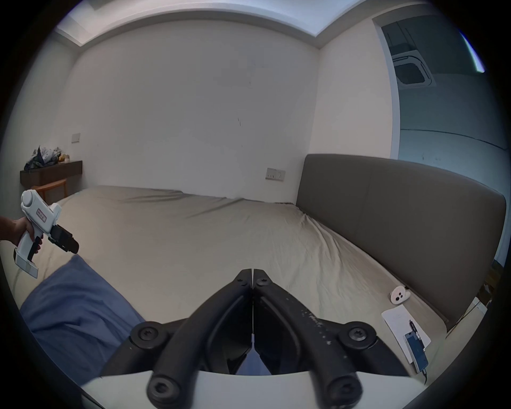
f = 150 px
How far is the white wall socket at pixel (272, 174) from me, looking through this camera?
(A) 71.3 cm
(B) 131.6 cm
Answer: B
